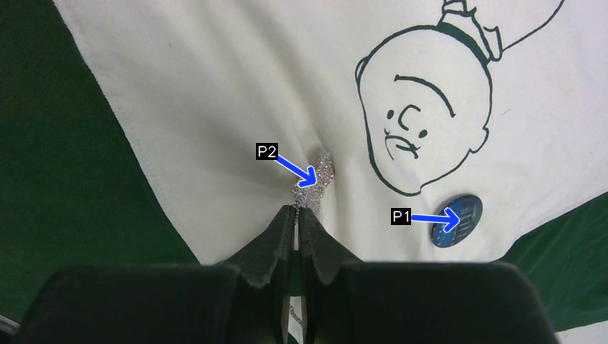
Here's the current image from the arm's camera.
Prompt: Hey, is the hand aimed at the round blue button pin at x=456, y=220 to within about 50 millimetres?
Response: No.

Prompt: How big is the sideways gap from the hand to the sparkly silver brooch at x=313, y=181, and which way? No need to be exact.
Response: Right by 9 millimetres.

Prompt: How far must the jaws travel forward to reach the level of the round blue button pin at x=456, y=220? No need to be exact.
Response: About 29 millimetres.

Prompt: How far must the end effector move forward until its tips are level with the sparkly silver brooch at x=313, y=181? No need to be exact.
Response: About 18 millimetres.

